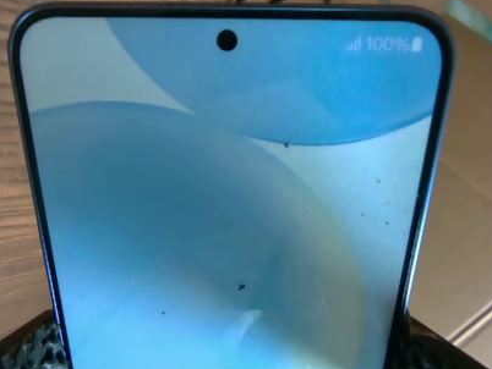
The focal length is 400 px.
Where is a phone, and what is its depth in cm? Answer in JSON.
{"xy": [228, 241], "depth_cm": 7.6}
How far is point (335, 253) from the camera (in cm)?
7.6
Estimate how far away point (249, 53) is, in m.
0.063
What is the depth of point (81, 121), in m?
0.068
